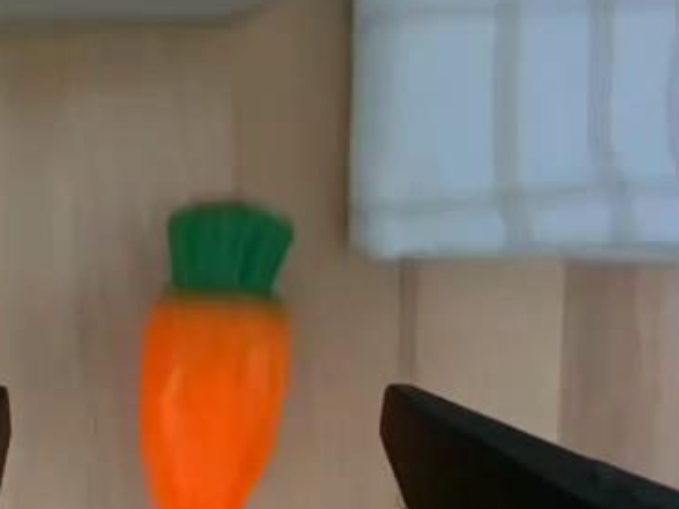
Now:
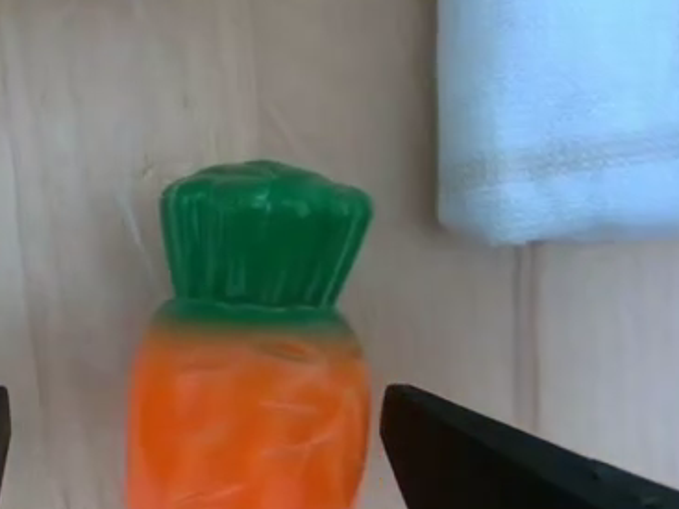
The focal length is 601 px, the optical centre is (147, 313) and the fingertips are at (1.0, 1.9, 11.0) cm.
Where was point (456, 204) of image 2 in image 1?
[357, 232]
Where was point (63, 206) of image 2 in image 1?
[104, 222]
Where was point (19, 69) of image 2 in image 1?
[81, 132]
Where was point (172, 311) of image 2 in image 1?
[173, 291]
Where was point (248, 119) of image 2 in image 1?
[228, 173]
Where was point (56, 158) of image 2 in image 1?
[101, 191]
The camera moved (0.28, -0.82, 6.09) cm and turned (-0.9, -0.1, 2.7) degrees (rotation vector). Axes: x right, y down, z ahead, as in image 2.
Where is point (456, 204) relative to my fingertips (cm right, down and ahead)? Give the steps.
Match in image 1: (357, 232)
Lens distortion: small
Without the rotation = (357, 232) rotated by (0.9, 0.1, -2.7) degrees = (354, 212)
Parallax in x = 354 - 456 = -102 px
Pixels from centre = 354 - 147 = 207 px
Depth = (focal length × move right - pixels from centre × move ahead) / parallax = (601 × 0.28 - 207 × 6.09) / (-102) = (168.28 - 1260.63) / (-102) = -1092.35 / (-102) = 10.7 cm
Right of the camera = (x - centre x) × depth / focal length = (456 - 147) × 10.7 / 601 = 5.5 cm
Down from the camera = (y - centre y) × depth / focal length = (204 - 313) × 10.7 / 601 = -1.9 cm
Offset = (right, down, depth) - fingertips = (5.5, -1.9, 10.7) - (1.0, 1.9, 11.0) = (4.5, -3.8, -0.3) cm
Between the fingers? no
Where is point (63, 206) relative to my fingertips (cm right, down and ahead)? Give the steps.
Match in image 1: (104, 222)
Lens distortion: small
Without the rotation = (104, 222) rotated by (0.9, 0.1, -2.7) degrees = (100, 214)
Parallax in x = 100 - 63 = 37 px
Pixels from centre = 100 - 147 = -47 px
Depth = (focal length × move right - pixels from centre × move ahead) / parallax = (601 × 0.28 - (-47) × 6.09) / 37 = (168.28 - (-286.23)) / 37 = 454.51 / 37 = 12.3 cm
Right of the camera = (x - centre x) × depth / focal length = (63 - 147) × 12.3 / 601 = -1.7 cm
Down from the camera = (y - centre y) × depth / focal length = (206 - 313) × 12.3 / 601 = -2.2 cm
Offset = (right, down, depth) - fingertips = (-1.7, -2.2, 12.3) - (1.0, 1.9, 11.0) = (-2.7, -4.1, 1.3) cm
Between the fingers? no
